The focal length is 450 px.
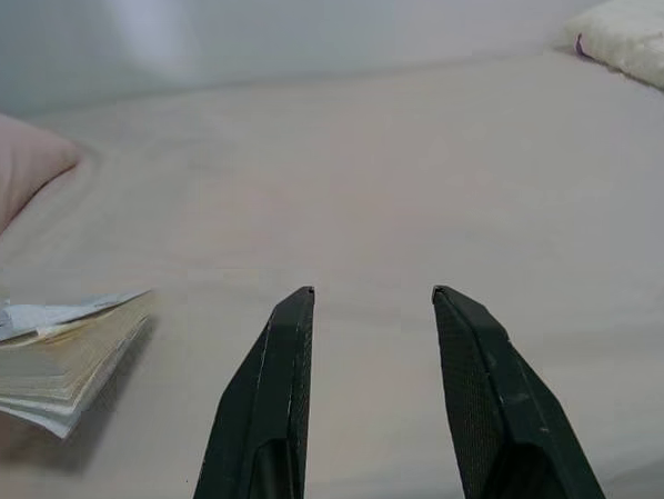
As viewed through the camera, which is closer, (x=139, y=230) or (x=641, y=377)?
(x=641, y=377)

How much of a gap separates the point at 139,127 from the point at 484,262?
2.138 ft

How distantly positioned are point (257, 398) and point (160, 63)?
37.63 inches

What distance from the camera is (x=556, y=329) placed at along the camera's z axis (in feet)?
1.11

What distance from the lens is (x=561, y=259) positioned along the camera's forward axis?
39.9 cm

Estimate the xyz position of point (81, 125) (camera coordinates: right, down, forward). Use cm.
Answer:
(-46.2, -22.9, 82.0)

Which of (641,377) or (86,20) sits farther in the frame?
(86,20)

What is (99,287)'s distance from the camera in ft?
1.43

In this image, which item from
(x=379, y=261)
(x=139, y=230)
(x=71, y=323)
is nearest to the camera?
(x=71, y=323)

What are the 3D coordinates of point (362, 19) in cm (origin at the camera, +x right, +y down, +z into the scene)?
(5.9, -44.7, 86.7)

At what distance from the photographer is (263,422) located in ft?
0.22

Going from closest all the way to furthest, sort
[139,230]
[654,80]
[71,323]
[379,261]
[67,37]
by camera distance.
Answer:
[71,323]
[379,261]
[139,230]
[654,80]
[67,37]

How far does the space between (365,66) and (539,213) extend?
587 millimetres

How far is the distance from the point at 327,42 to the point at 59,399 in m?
0.81

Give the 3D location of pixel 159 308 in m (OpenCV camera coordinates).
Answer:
(-0.154, 0.052, 0.399)

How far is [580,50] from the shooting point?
84.3 centimetres

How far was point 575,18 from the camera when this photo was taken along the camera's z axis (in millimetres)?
864

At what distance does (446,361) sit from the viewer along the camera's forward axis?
99 millimetres

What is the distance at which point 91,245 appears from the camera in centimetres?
49.8

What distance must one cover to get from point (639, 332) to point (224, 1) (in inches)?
33.18

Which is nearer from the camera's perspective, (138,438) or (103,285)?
(138,438)

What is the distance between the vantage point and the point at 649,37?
0.72 m

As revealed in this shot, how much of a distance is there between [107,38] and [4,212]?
467 millimetres
